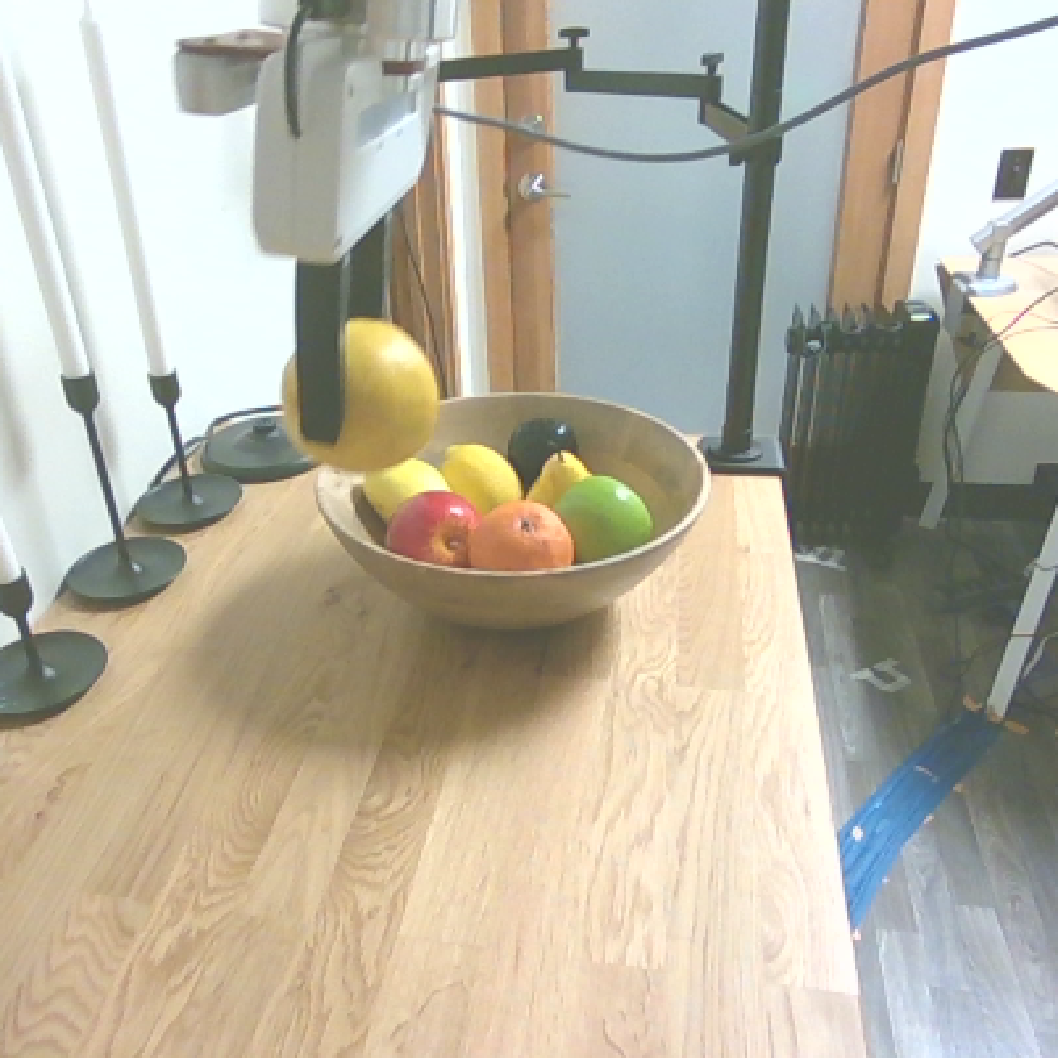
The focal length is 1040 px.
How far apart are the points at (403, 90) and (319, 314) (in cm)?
12.3
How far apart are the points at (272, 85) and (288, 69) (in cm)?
1.4
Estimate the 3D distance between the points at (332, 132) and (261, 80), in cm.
3.3
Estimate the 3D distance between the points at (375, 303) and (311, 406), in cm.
8.2
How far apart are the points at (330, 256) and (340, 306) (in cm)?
2.5
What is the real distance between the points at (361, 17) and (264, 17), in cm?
5.1
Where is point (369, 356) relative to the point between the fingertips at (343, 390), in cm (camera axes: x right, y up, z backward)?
1.2, 2.2, -2.5
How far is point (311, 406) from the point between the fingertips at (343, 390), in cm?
4.2
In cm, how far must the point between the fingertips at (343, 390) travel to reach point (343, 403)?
4.5
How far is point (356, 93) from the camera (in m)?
0.40
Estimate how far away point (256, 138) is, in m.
0.39
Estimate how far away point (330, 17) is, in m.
0.40
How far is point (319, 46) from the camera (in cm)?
38.9
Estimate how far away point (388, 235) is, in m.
0.54
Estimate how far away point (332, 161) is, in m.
0.39
